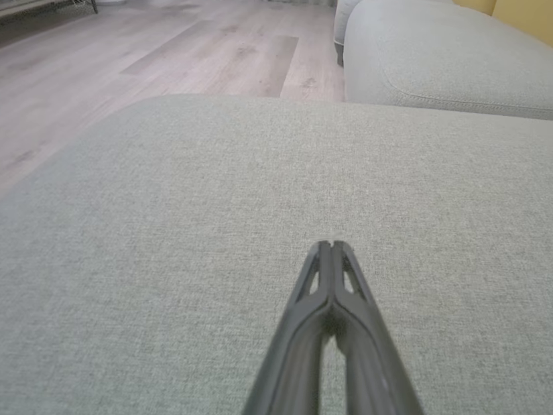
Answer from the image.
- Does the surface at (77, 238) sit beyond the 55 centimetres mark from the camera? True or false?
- False.
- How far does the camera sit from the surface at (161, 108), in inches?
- Maybe 16.1 inches.
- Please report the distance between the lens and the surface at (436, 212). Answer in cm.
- I'd say 22.3 centimetres.
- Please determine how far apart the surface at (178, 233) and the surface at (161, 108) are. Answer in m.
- My estimate is 0.234 metres.
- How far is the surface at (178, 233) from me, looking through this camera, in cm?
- It's 22.5 centimetres away.
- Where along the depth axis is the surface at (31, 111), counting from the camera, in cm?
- Its depth is about 126.6 centimetres.
